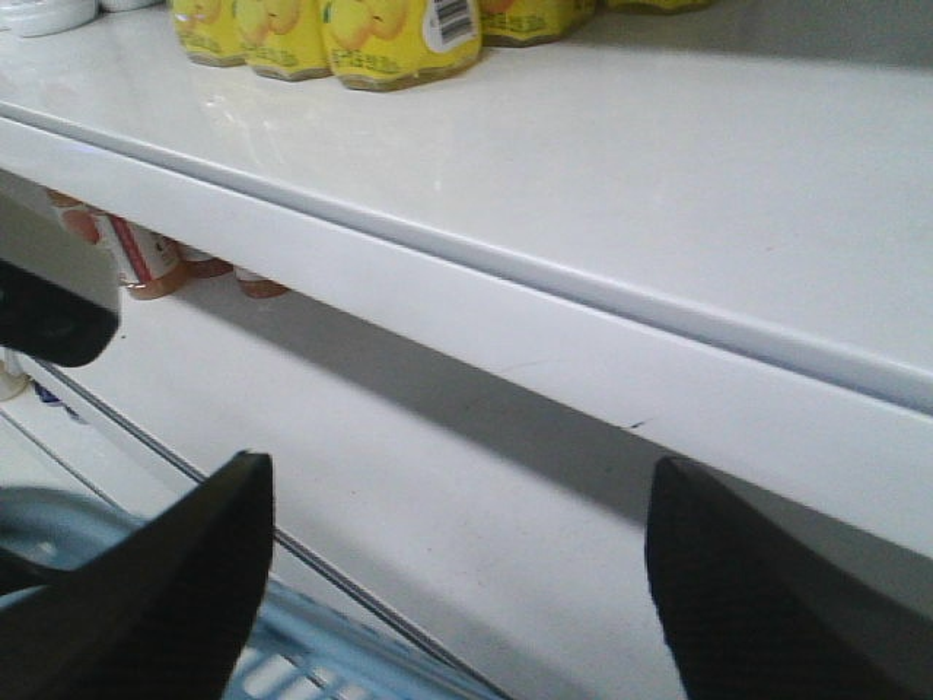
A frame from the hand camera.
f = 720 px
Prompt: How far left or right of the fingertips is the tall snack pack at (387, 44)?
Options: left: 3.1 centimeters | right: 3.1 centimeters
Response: left: 3.1 centimeters

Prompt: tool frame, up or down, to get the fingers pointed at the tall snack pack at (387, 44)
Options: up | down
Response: up

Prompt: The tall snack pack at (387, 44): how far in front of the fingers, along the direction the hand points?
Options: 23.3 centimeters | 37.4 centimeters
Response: 23.3 centimeters

